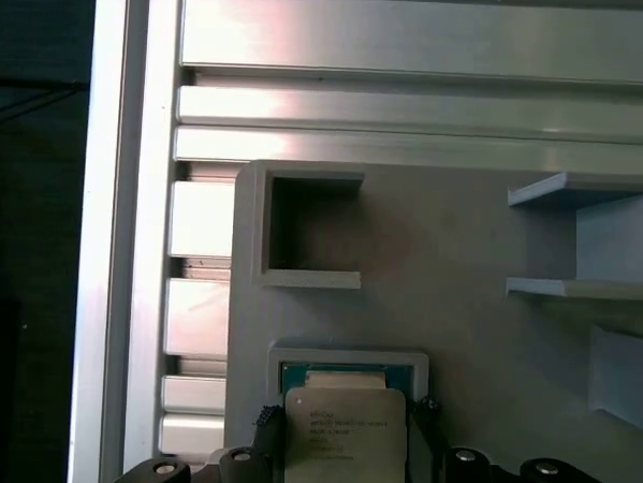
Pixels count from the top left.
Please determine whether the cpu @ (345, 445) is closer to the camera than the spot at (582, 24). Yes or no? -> yes
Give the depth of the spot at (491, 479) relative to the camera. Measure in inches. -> 4.0 in from the camera.
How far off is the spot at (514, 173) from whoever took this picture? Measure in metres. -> I'd estimate 0.169 m.
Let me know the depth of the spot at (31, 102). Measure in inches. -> 37.4 in from the camera.
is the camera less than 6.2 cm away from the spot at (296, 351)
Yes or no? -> no
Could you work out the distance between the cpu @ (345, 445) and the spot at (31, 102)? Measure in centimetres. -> Roughly 111.0 cm in a straight line.
